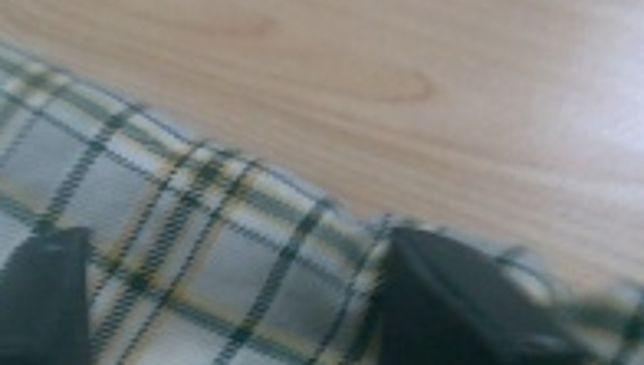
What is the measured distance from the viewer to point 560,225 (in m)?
0.150

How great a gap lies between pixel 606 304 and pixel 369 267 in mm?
34

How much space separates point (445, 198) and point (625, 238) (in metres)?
0.034

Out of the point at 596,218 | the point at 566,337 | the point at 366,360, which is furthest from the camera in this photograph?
the point at 596,218

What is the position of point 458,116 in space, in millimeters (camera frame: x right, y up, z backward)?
(29, 14, -167)

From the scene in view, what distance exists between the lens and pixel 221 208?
0.111 m

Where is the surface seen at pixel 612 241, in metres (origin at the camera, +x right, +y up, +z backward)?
(0.054, -0.012, -0.149)

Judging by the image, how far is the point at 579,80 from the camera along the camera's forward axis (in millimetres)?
178

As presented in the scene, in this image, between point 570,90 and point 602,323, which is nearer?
point 602,323

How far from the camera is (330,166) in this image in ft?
0.505

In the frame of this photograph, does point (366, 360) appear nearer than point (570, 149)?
Yes

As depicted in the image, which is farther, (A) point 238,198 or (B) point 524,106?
(B) point 524,106

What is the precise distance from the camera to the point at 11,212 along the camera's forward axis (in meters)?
0.121

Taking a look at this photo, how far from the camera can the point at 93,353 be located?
0.310 feet

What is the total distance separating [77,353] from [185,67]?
0.098 meters

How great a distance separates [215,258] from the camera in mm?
108

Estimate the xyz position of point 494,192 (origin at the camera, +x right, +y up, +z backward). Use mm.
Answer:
(34, -2, -154)

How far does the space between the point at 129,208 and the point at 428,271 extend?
0.172 feet

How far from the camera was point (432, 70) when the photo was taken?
0.578 feet

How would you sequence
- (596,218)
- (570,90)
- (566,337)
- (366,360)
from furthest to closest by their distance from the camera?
(570,90)
(596,218)
(366,360)
(566,337)

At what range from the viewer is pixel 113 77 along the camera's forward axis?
0.165 meters
